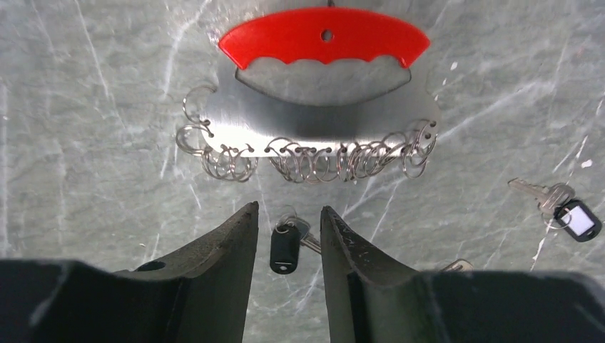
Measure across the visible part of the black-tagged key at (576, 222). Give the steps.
Real size ≈ 2.2 cm
Edges: (567, 232), (589, 210)
Size in pixels = √((589 − 567)² + (232 − 210)²) = 31 px
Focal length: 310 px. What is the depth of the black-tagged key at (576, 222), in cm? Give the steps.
Distance from the camera = focal length × real size / size in pixels = 310 × 2.2 / 31 = 22.0 cm
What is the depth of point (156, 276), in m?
0.064
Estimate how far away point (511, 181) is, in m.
0.221
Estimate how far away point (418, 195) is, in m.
0.225
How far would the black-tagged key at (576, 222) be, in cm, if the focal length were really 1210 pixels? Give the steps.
Distance from the camera = focal length × real size / size in pixels = 1210 × 2.2 / 31 = 85.9 cm
